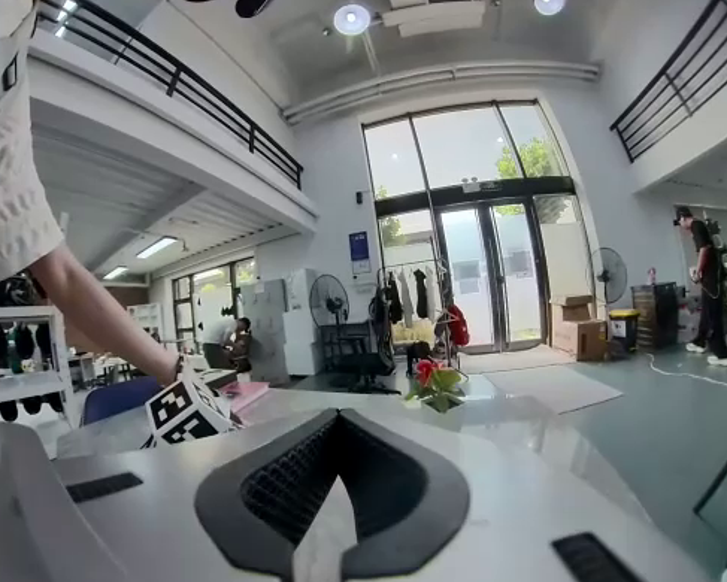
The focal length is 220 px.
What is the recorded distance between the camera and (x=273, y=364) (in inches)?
136.19

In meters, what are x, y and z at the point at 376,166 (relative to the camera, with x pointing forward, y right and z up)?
(3.830, 0.271, 2.248)

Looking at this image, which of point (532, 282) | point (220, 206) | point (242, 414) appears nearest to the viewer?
point (242, 414)

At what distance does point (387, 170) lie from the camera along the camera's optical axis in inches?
149.04

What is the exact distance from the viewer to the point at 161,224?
263.7 cm

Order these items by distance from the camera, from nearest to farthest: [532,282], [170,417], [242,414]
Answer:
1. [170,417]
2. [242,414]
3. [532,282]

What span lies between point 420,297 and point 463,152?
2718mm

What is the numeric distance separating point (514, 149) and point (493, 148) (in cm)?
37.5

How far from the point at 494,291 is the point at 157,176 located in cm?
477.5

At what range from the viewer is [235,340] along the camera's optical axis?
3351 mm

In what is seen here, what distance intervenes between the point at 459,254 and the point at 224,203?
3.63 metres

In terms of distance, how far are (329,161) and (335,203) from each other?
34.27 inches

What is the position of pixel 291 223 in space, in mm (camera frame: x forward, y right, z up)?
(3309, -1091, 1057)

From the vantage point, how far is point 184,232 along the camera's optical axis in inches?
125.48

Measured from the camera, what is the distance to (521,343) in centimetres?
324.7

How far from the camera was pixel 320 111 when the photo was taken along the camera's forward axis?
3.55 m

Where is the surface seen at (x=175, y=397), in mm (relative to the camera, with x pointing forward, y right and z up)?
(192, -213, -122)

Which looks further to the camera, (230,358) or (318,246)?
(318,246)

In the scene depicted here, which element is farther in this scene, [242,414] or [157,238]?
[157,238]

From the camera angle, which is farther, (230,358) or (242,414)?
(230,358)

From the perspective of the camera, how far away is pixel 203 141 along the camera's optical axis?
5.146 feet

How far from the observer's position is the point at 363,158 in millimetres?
3692

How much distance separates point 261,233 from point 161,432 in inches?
172.34
